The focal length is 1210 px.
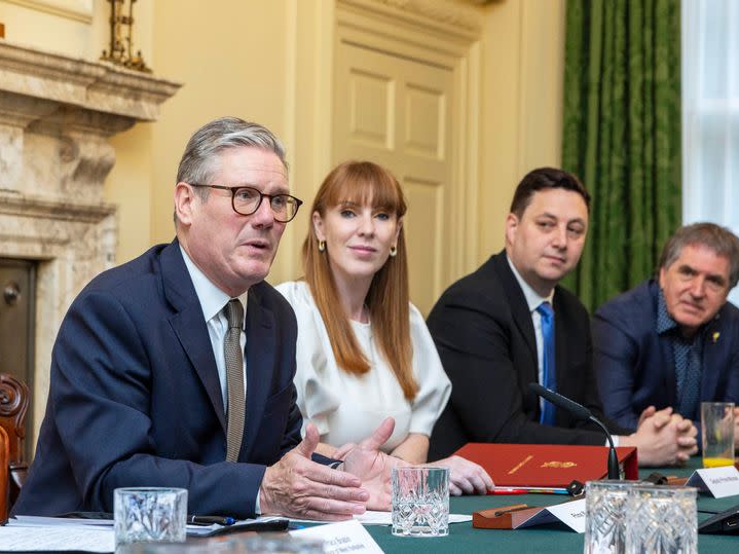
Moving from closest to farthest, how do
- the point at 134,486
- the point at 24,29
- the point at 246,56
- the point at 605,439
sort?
the point at 134,486 → the point at 605,439 → the point at 24,29 → the point at 246,56

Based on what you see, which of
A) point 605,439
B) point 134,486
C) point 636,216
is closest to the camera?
point 134,486

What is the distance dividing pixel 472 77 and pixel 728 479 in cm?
399

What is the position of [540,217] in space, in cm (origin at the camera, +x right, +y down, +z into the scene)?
(50, -17, 353)

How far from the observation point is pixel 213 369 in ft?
6.75

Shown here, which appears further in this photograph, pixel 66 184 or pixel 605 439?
pixel 66 184

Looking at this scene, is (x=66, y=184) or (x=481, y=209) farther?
(x=481, y=209)

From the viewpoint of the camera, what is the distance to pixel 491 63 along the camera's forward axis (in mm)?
6137

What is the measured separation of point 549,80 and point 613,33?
38cm

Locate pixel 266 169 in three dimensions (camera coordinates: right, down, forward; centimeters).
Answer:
(-18, -19, 214)

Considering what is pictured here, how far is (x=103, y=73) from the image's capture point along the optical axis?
374 centimetres

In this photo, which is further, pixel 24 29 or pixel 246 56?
pixel 246 56

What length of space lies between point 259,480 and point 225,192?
54 centimetres

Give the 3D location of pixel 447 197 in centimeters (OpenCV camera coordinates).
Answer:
(39, -39, 600)

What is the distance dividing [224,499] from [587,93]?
4526 mm

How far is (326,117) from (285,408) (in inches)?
119

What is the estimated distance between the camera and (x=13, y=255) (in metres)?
3.79

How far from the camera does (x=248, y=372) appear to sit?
2159 mm

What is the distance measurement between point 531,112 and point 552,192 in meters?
2.54

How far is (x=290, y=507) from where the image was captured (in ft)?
5.99

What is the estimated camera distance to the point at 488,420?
124 inches

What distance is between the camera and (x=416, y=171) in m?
5.79

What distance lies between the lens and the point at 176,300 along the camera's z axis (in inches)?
81.5
